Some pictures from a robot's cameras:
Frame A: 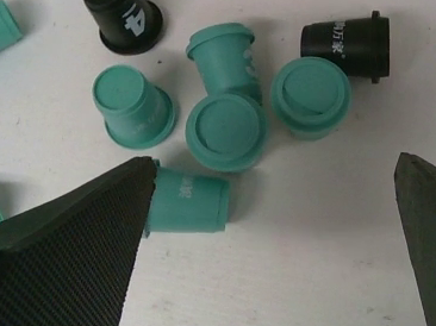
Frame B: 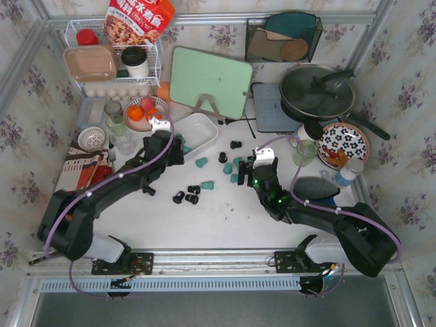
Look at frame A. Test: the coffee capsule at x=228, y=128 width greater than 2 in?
no
